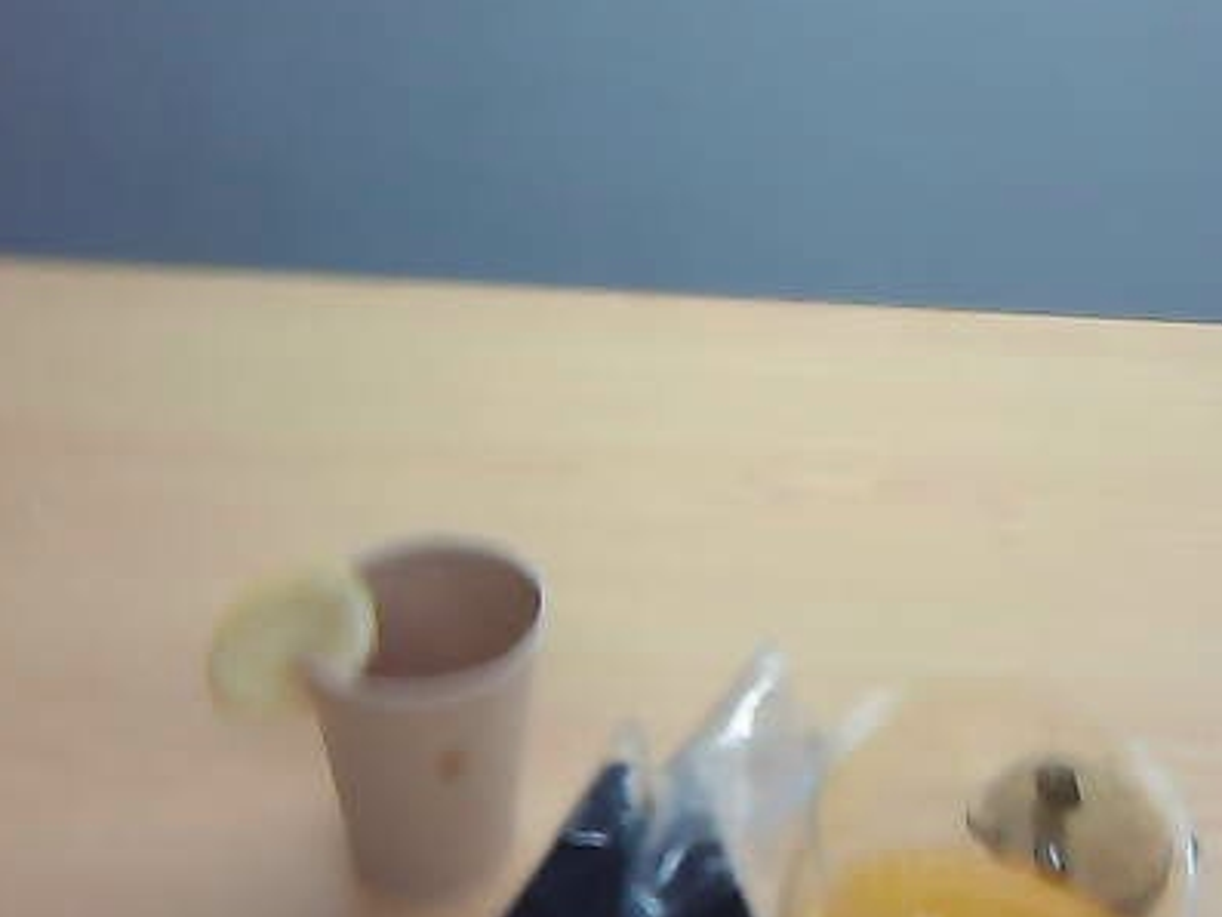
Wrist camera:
Which word wrongly describes where the beige paper cup is relative to the goblet, right or left? -> right
Which direction, left or right, should a viewer glance to move from the goblet over to the beige paper cup in this picture? -> left
Compared with the goblet, does the beige paper cup need the focus ring turned more toward minimum focus? -> no
